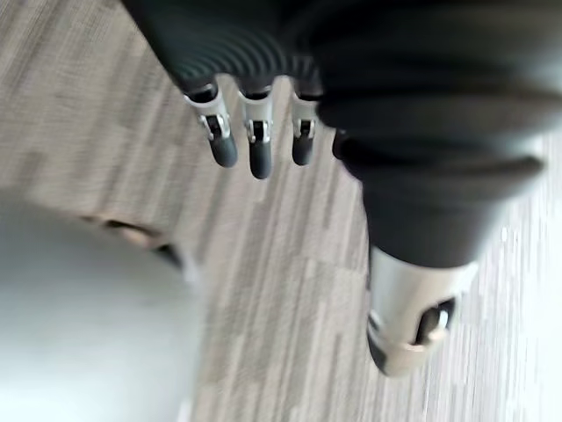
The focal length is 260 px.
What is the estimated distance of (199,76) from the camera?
8.6 centimetres

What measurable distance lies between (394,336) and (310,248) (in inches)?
22.67

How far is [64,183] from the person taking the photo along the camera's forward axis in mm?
439

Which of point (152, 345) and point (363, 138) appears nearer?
point (363, 138)

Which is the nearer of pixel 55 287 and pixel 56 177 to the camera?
pixel 55 287

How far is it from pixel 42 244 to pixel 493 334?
1410 mm

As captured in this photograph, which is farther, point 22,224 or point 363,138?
point 22,224

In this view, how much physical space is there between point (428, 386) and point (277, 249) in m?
0.72

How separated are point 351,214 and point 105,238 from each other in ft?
2.28

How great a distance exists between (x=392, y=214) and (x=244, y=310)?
1.869 feet

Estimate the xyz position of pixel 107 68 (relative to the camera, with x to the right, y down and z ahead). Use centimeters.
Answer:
(-33.2, -27.3, 48.2)

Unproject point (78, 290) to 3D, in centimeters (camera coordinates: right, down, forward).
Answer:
(-7.8, 2.7, 9.8)

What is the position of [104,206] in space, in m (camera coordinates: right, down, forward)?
(-0.325, -0.021, 0.463)

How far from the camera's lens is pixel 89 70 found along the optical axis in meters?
0.47

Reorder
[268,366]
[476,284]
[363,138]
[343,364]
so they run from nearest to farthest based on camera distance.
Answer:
[363,138] < [268,366] < [343,364] < [476,284]

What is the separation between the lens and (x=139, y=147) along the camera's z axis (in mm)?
497

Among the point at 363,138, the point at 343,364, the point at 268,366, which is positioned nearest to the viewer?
the point at 363,138

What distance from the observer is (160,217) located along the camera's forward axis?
1.662ft

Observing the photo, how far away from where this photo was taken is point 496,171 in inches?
2.02

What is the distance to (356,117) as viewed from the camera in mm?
56

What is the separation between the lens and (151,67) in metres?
0.52

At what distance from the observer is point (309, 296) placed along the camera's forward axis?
672 mm

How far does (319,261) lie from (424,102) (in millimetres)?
663
